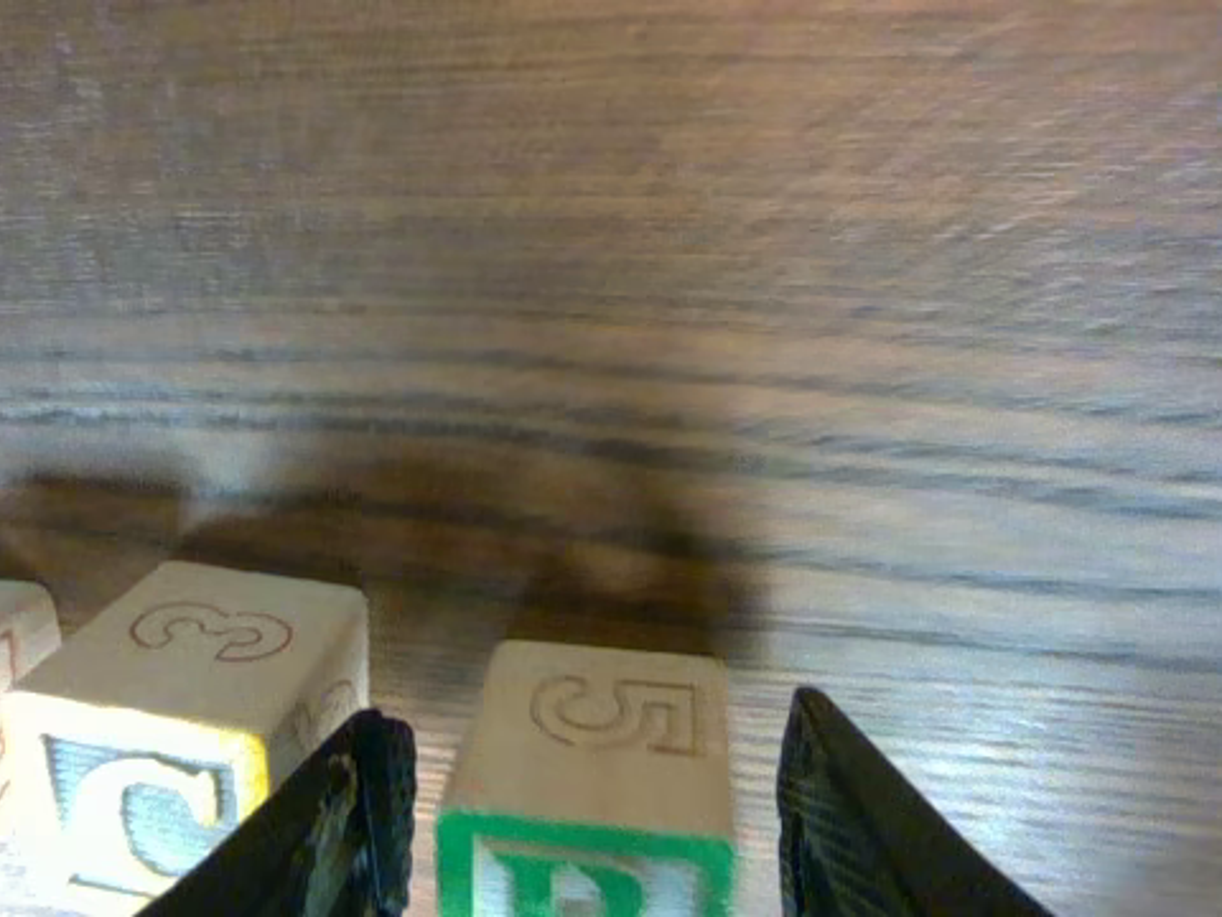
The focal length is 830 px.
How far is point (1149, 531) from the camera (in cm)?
9.4
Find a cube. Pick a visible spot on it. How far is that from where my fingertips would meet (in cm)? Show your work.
Where the fingertips would meet: pixel (559, 752), depth ≈ 9.5 cm
Cube: pixel (584, 829), depth ≈ 8.0 cm
Ahead = object depth - fingertip depth = 8.0 - 9.5 = -1.5 cm
Right of the fingertips ≈ 0.3 cm
Down from the fingertips ≈ 0.2 cm
Total distance = sqrt(ahead^2 + right^2 + down^2) = sqrt((-1.5)^2 + 0.3^2 + 0.2^2) = 1.5 cm
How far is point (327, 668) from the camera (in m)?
0.098
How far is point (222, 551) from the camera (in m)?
0.112
